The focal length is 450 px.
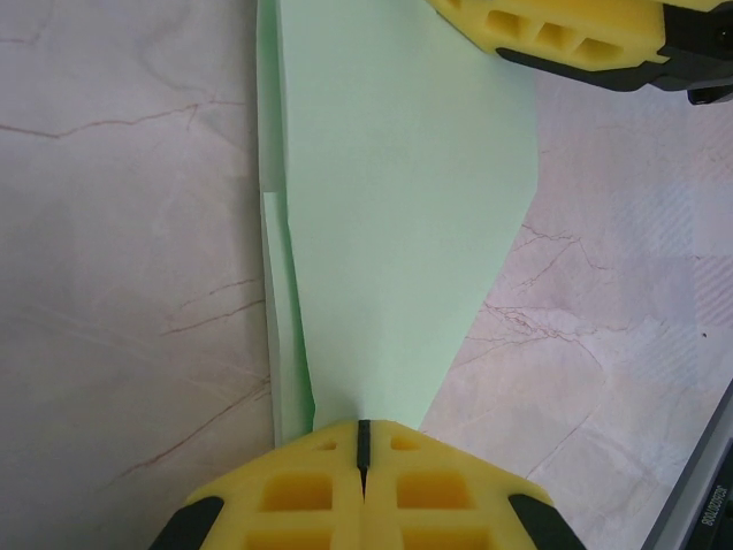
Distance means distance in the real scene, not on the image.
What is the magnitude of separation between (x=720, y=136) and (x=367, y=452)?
0.366 meters

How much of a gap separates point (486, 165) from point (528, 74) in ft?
0.127

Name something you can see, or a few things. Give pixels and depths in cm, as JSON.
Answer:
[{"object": "paper", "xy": [401, 206], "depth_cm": 10.3}]

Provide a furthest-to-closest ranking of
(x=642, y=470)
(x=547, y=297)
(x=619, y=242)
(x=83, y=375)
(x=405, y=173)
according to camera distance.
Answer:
1. (x=642, y=470)
2. (x=619, y=242)
3. (x=547, y=297)
4. (x=405, y=173)
5. (x=83, y=375)

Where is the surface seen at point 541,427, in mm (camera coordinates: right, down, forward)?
(59, 51, 152)

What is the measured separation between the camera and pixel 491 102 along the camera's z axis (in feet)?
0.413

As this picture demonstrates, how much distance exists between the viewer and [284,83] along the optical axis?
0.083m

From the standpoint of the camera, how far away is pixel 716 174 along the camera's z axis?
1.014 feet

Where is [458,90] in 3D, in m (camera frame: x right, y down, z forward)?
(0.024, -0.047, 0.116)

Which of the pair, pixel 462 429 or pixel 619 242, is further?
pixel 619 242

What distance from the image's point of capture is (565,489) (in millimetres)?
166

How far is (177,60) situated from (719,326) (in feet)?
1.265

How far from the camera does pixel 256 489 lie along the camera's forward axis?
0.213 ft

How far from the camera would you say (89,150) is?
63 millimetres

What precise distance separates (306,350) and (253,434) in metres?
0.018

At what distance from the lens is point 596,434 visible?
0.184 meters

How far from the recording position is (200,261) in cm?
7.4

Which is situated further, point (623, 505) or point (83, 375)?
point (623, 505)
